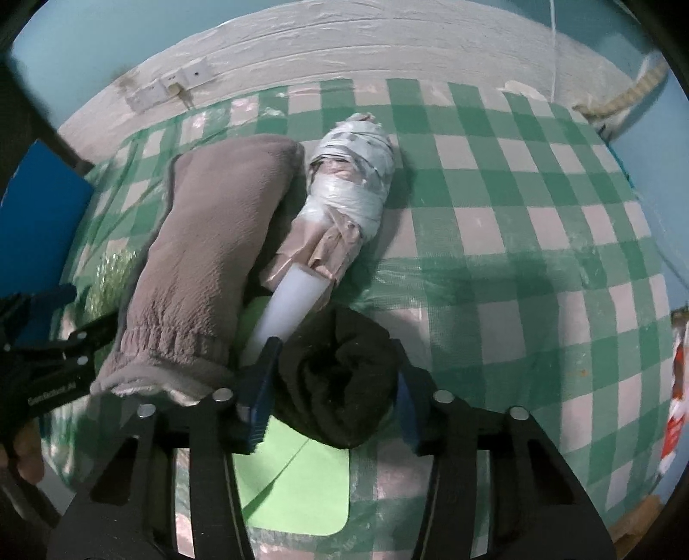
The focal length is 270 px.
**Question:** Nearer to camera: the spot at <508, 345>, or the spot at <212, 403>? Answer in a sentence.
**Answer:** In the comparison between the spot at <508, 345> and the spot at <212, 403>, the closer to the camera is the spot at <212, 403>.

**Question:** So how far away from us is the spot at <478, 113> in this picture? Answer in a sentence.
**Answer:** Relative to the camera, the spot at <478, 113> sits at a depth of 0.176 meters.

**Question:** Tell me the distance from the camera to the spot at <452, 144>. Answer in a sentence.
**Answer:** The picture puts the spot at <452, 144> at a depth of 0.176 meters.

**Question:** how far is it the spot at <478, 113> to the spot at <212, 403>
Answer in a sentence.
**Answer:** The actual distance between the spot at <478, 113> and the spot at <212, 403> is close to 0.271 meters.

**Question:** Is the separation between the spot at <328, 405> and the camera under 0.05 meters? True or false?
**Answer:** false

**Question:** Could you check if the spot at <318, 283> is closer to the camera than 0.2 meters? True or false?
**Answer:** true

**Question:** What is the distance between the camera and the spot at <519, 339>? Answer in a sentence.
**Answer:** The range from the camera to the spot at <519, 339> is 0.125 meters.

